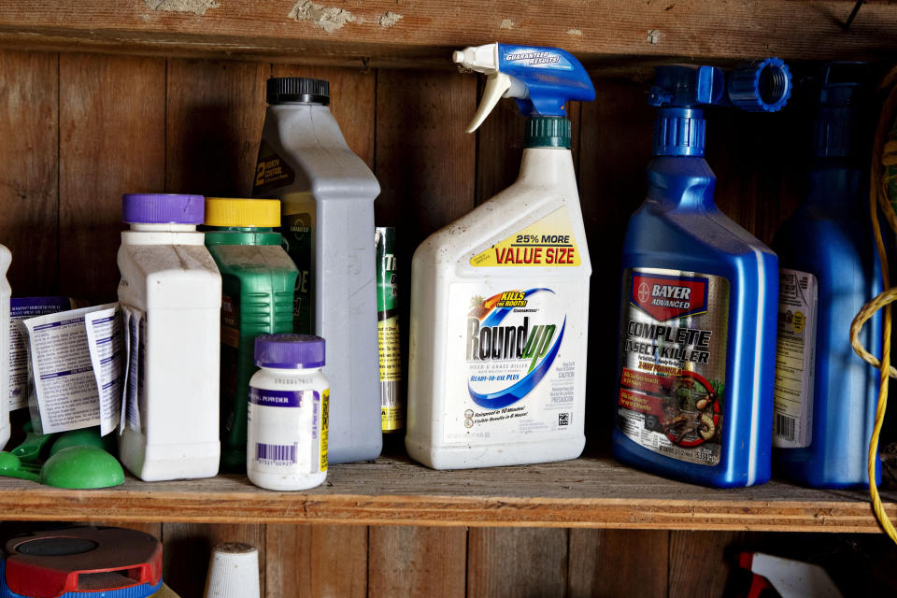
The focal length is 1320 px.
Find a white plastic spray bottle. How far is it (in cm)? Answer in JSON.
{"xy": [506, 291], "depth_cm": 90.8}
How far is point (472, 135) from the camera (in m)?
1.032
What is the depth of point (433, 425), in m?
0.902
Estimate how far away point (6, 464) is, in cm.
85.1
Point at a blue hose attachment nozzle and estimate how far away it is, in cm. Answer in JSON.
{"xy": [711, 91], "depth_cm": 91.3}
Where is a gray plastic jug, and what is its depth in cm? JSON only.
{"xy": [328, 250], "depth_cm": 87.7}
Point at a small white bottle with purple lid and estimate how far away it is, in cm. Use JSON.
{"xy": [168, 339], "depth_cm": 83.0}
